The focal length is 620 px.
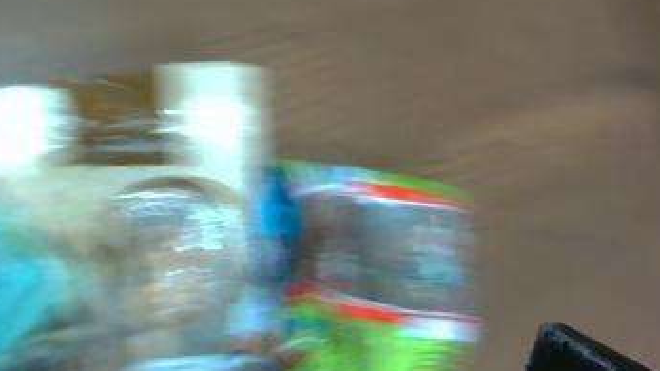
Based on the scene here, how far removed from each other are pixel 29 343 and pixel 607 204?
0.433 m

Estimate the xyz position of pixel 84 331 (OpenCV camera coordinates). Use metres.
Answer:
(-0.129, 0.077, 0.315)

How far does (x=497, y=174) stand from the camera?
48.3 cm

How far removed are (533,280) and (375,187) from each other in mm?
169

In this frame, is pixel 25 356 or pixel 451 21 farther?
pixel 451 21

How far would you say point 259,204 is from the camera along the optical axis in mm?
358

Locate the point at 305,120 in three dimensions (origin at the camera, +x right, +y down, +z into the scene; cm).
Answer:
(-1.8, -4.4, 41.9)

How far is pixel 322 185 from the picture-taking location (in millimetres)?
376

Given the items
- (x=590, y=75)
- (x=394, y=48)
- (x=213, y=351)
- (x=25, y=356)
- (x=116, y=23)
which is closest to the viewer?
(x=25, y=356)

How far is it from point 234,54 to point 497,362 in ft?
0.911

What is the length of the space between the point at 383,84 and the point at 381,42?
0.032m

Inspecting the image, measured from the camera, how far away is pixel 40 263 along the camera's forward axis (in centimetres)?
29.9

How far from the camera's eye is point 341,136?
429 millimetres

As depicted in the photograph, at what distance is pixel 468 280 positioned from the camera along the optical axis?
46.0 centimetres

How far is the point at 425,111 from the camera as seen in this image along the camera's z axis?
1.515ft

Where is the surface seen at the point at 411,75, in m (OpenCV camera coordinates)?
(0.058, -0.081, 0.461)

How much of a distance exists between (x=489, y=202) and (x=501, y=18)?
5.84 inches

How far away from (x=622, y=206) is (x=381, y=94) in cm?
22.3

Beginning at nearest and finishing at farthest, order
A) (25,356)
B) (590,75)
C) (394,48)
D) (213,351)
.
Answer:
(25,356)
(213,351)
(394,48)
(590,75)

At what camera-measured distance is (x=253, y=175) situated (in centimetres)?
35.7

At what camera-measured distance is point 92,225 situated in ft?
1.055

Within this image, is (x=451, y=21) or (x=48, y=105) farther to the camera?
(x=451, y=21)

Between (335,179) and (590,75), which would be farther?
(590,75)
